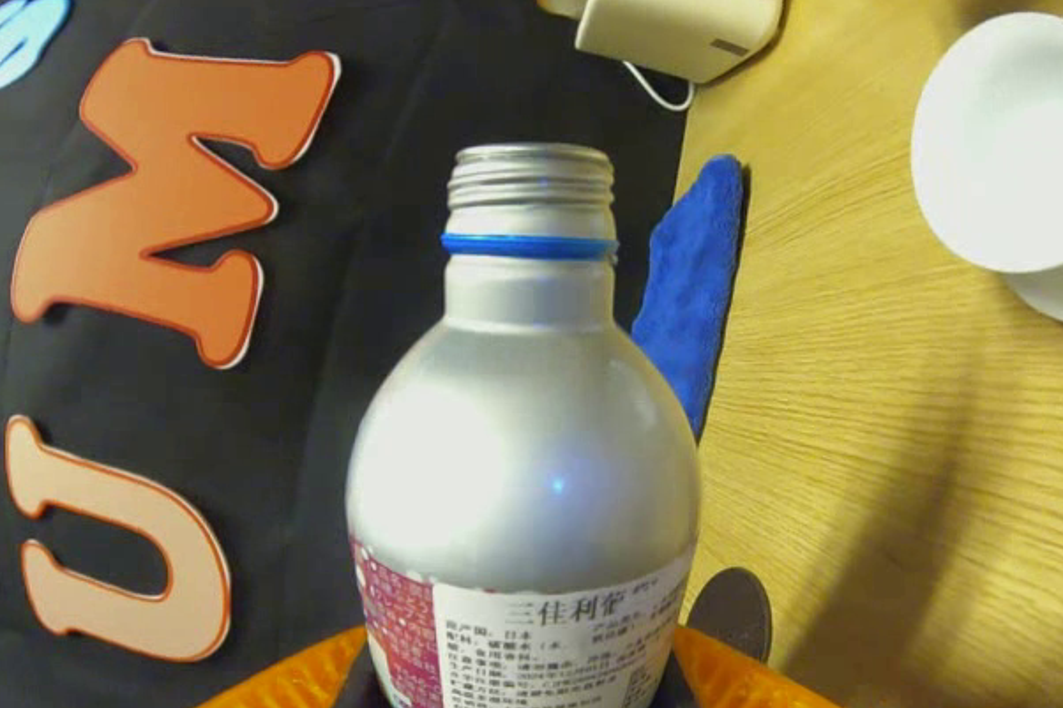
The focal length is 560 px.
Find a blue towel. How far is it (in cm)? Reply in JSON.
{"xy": [696, 235], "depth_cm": 41.0}
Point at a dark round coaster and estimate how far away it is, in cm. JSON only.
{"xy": [728, 615], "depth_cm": 24.8}
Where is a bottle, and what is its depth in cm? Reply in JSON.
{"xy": [525, 482], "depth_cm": 7.6}
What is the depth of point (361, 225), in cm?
50.1
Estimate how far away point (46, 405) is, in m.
0.45
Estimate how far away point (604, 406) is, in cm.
8.2
